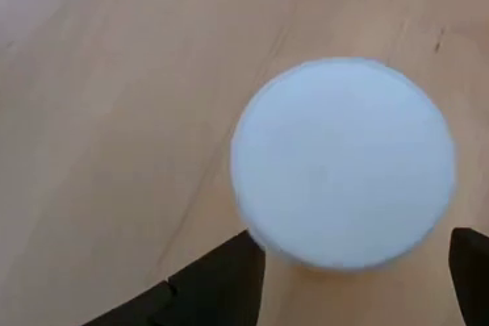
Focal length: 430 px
(1) Width of the white cap at pixel [343, 161] please.
Solution: 4.5 cm
(2) Please tell me the depth of the white cap at pixel [343, 161] as seen from the camera.
Solution: 8.4 cm
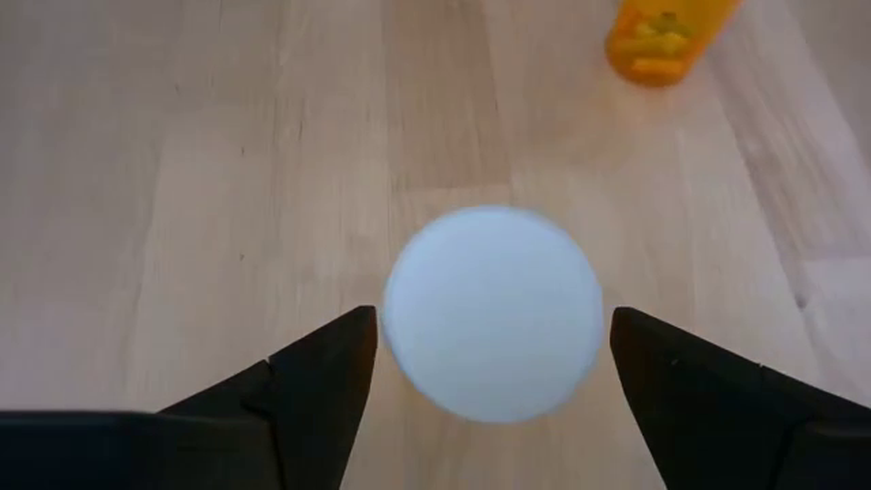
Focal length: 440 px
(3) Please tell me the depth of the white cap at pixel [493, 313] as seen from the camera.
Solution: 9.2 cm
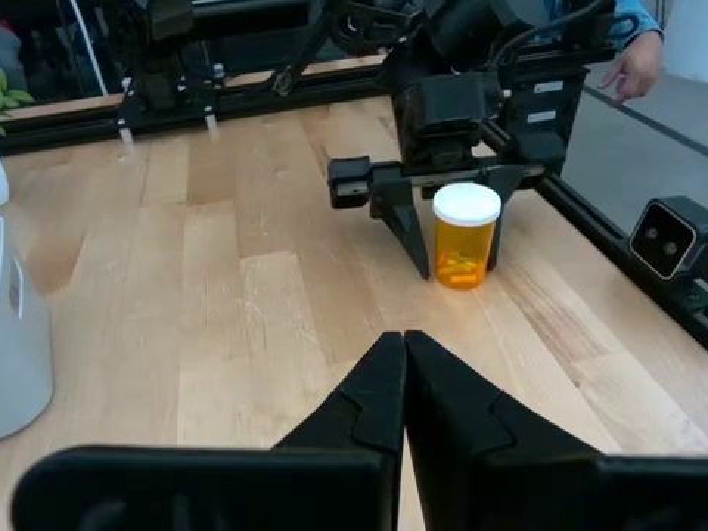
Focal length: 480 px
(4) Please tell me the depth of the bottle at pixel [466, 235] as seen from the camera.
Solution: 32.4 cm
